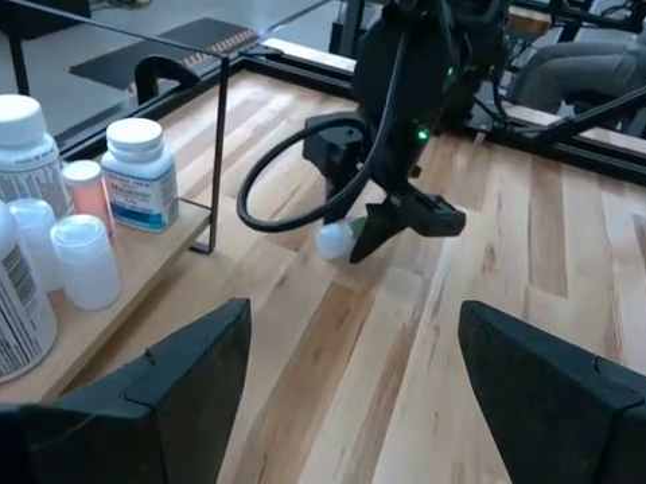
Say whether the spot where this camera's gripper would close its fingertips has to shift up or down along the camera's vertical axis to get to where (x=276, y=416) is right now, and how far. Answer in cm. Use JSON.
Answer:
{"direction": "down", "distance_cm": 10.7}

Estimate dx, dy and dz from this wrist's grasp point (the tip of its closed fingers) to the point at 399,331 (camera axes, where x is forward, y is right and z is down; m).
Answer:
(0.278, 0.057, 0.060)

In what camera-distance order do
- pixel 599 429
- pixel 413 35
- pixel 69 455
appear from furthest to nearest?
pixel 413 35 > pixel 599 429 > pixel 69 455

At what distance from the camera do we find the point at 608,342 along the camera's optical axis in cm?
40.7

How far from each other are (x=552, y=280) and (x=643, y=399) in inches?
17.69

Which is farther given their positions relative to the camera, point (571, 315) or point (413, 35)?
point (571, 315)

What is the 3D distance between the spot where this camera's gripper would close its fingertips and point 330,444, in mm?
231

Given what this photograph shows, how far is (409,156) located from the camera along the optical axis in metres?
0.337

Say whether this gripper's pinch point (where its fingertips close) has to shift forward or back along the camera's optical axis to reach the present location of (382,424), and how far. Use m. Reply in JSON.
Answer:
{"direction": "forward", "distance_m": 0.212}

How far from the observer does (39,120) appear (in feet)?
1.067

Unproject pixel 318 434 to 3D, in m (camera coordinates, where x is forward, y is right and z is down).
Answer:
(0.309, -0.003, 0.138)

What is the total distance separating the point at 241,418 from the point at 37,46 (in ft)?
10.359

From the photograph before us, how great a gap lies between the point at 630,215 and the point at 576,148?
14.3 centimetres

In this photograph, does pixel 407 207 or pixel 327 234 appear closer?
pixel 407 207

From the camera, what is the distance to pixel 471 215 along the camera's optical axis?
1.749 ft

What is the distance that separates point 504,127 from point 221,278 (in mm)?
516

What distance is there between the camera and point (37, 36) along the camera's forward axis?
2.755 m

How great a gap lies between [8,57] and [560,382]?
10.559 feet

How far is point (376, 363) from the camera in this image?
359 mm

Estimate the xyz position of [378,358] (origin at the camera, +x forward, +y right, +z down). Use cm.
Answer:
(36.3, 4.6, 9.7)

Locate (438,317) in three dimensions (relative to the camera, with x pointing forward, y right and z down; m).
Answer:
(0.404, 0.107, 0.071)

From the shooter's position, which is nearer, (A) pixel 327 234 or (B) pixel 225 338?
(B) pixel 225 338

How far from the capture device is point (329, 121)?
0.366 meters

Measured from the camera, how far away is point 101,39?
9.301ft

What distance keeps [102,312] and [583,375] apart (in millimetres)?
309

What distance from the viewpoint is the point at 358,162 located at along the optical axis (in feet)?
1.206

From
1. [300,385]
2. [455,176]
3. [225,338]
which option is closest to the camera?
[225,338]
